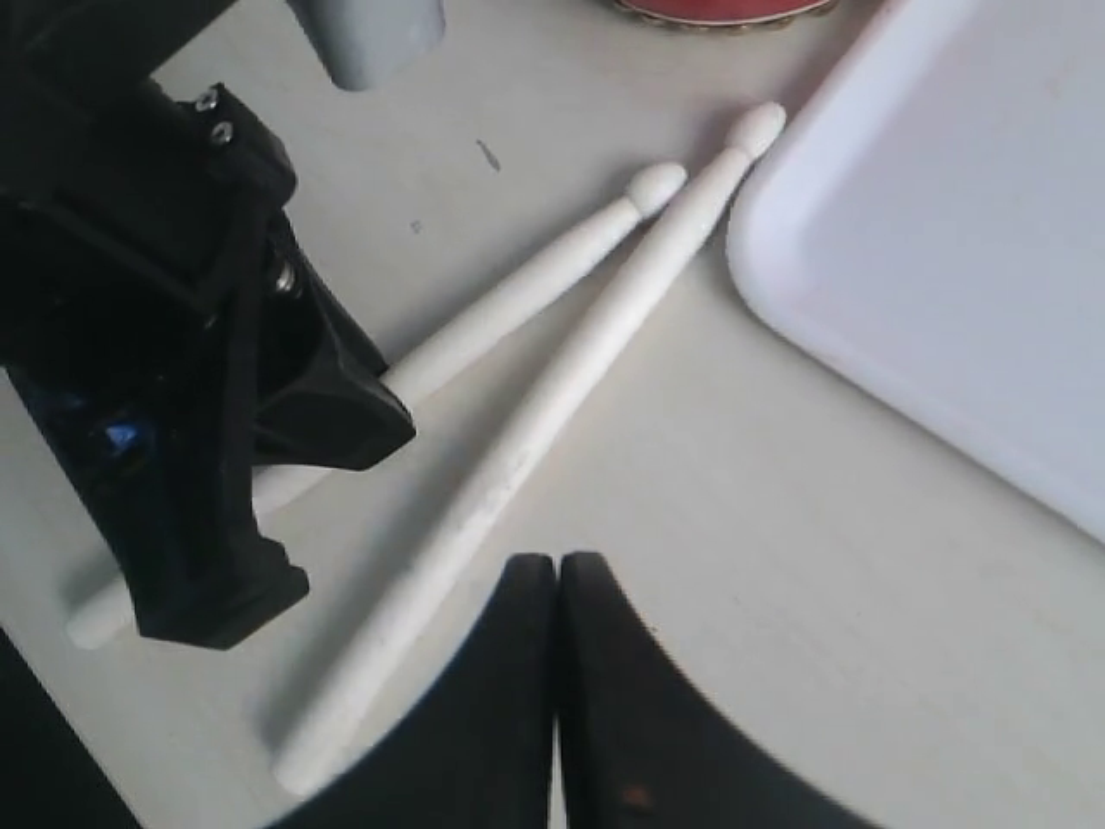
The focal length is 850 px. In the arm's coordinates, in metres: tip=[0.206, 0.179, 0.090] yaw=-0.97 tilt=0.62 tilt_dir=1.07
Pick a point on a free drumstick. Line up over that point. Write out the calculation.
Free drumstick: at (536, 434)
Spot straight below the gripper: (678, 582)
Error right in the image: about -0.040 m
Error up in the image: about 0.041 m
Image right, in the arm's axes = (cos(yaw), sin(yaw)) = (cos(-0.97), sin(-0.97)) = (0.565, -0.825)
Image up, in the arm's axes = (-sin(yaw), cos(yaw)) = (0.825, 0.565)
Move = error right * image right + error up * image up = -0.040 * (0.565, -0.825) + 0.041 * (0.825, 0.565) = (0.011, 0.056) m
Goal = tip + move = (0.206, 0.179) + (0.011, 0.056) = (0.217, 0.235) m
Distance to move = sqrt(0.011^2 + 0.056^2) = 0.057 m
Lined up before moving (within 0.02 m)? 0.057 >= 0.02, so no
